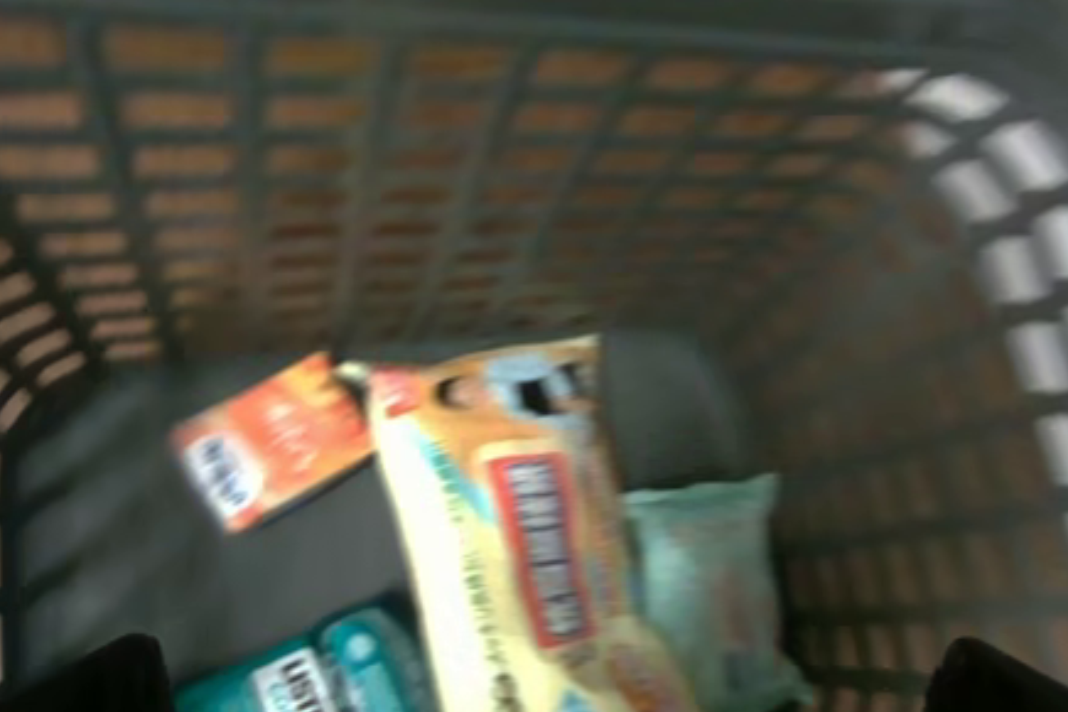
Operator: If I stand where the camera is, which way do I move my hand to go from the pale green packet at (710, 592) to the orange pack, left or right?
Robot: Left
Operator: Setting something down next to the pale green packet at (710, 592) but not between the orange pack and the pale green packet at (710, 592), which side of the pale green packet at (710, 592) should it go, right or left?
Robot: Right
